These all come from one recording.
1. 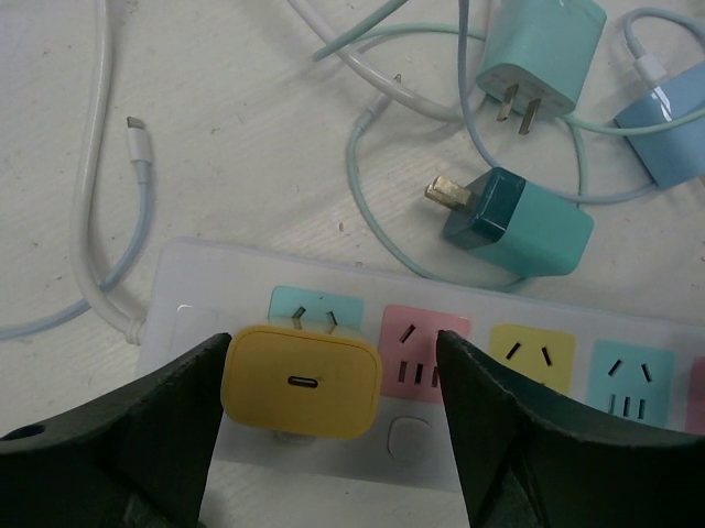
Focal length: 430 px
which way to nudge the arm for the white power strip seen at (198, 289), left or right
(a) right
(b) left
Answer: b
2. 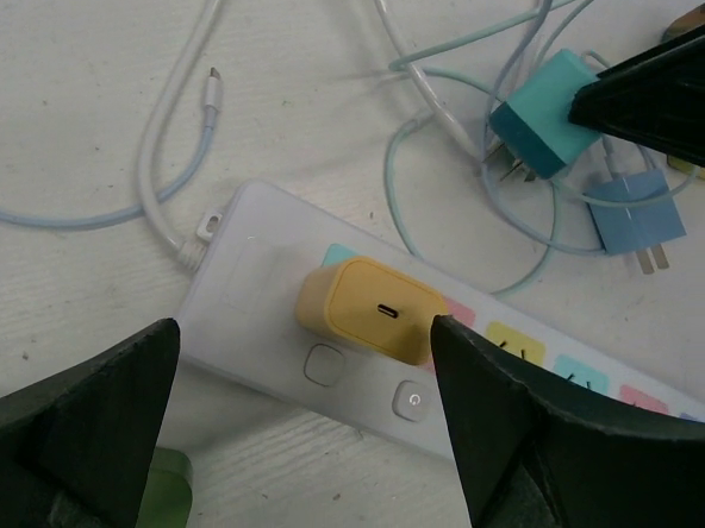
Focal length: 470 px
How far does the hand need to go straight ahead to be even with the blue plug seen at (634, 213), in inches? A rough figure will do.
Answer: 4 inches.
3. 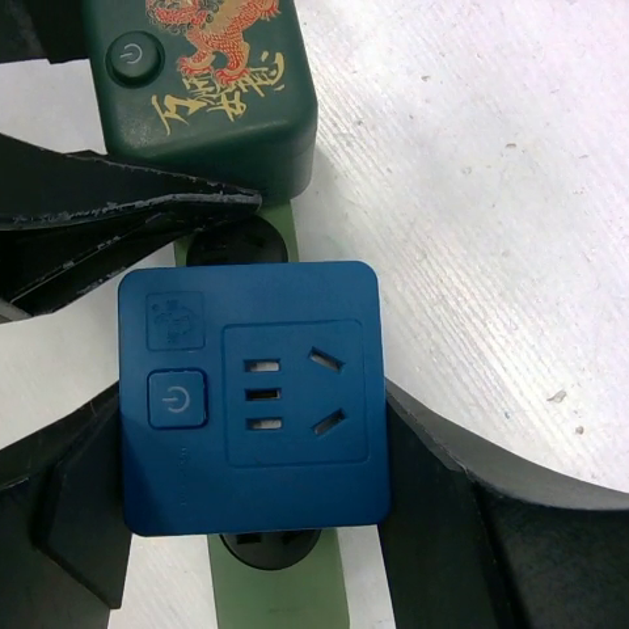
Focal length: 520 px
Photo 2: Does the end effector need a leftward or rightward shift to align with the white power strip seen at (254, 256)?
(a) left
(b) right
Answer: a
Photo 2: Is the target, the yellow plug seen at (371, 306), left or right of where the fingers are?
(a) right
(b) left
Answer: a
